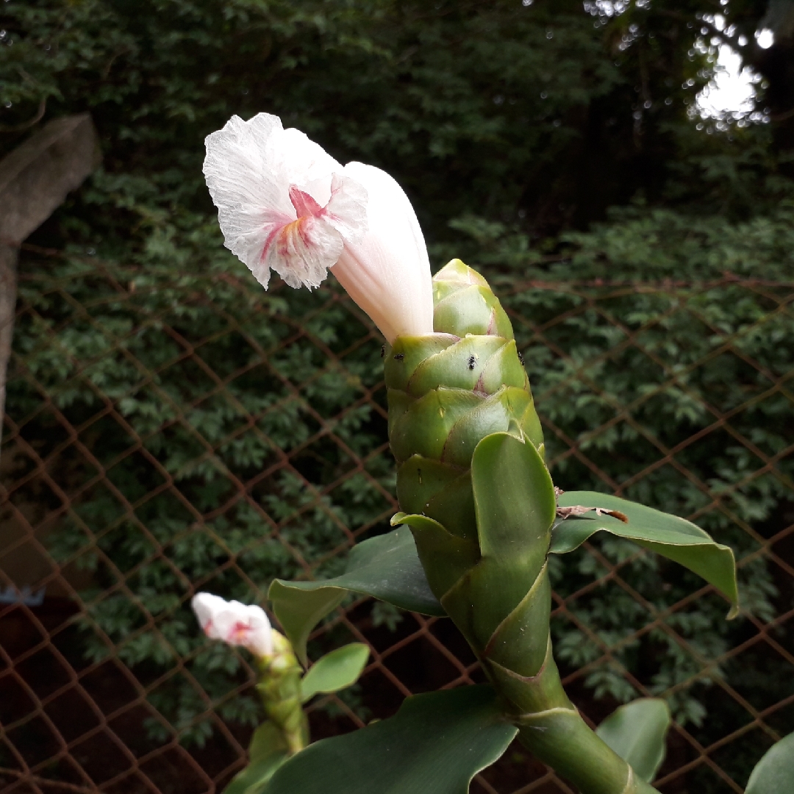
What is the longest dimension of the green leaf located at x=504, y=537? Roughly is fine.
approximately 57mm

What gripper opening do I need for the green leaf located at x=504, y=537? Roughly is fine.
approximately 19mm

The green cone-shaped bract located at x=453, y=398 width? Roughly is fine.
approximately 41mm

